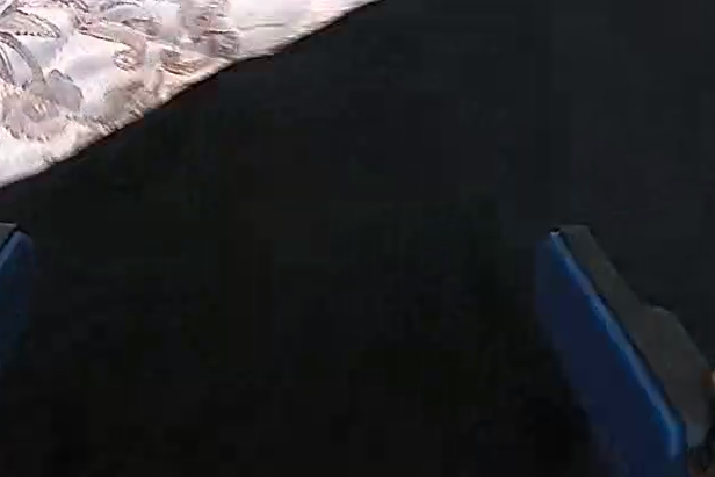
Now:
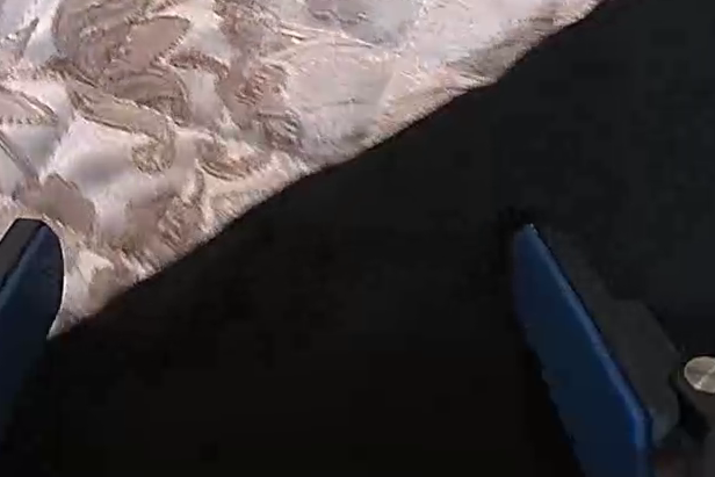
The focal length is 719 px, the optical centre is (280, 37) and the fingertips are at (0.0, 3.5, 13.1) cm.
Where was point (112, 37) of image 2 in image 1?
out of view
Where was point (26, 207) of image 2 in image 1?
[31, 94]
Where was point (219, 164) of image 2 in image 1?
[175, 64]
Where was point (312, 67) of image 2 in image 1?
[249, 1]
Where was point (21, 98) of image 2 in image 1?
[35, 18]
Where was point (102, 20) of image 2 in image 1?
out of view
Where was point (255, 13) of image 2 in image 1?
out of view
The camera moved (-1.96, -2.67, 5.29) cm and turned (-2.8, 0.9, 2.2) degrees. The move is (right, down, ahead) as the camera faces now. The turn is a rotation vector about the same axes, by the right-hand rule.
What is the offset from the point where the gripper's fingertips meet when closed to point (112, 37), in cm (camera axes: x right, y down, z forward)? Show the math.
In image 1: out of view, so can't triangulate
Estimated depth ≈ 16.4 cm
Right of the camera = (x - centre x) × depth / focal length = (112 - 280) × 16.4 / 719 = -3.8 cm
Down from the camera = (y - centre y) × depth / focal length = (37 - 37) × 16.4 / 719 = 0.0 cm
Offset = (right, down, depth) - fingertips = (-3.8, 0.0, 16.4) - (0.0, 3.5, 13.1) = (-3.8, -3.5, 3.3) cm
Between the fingers? no
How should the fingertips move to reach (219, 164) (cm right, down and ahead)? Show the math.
In image 1: (175, 64)
Lens distortion: small
Without the rotation = (175, 64) rotated by (2.8, -0.9, -2.2) degrees = (164, 33)
Disparity in y = 33 - 164 = -131 px
Pixels from centre = 33 - 37 = -4 px
Depth = (focal length × move down - pixels from centre × move ahead) / disparity = (719 × (-2.67) - (-4) × 5.29) / (-131) = (-1919.73 - (-21.16)) / (-131) = -1898.57 / (-131) = 14.5 cm
Right of the camera = (x - centre x) × depth / focal length = (219 - 280) × 14.5 / 719 = -1.2 cm
Down from the camera = (y - centre y) × depth / focal length = (164 - 37) × 14.5 / 719 = 2.6 cm
Offset = (right, down, depth) - fingertips = (-1.2, 2.6, 14.5) - (0.0, 3.5, 13.1) = (-1.2, -0.9, 1.4) cm
Between the fingers? no
